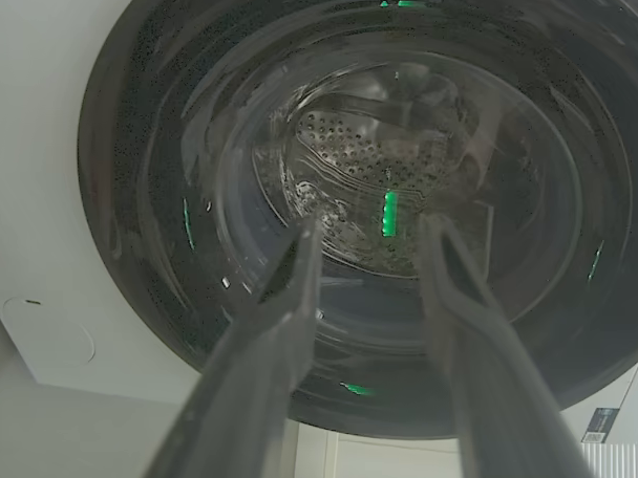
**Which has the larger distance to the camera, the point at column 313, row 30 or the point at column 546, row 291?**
The point at column 546, row 291.

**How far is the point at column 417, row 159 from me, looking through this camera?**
17.6 inches.

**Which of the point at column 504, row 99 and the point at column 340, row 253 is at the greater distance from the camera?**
The point at column 340, row 253.

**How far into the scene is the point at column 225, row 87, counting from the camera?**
15.4 inches.

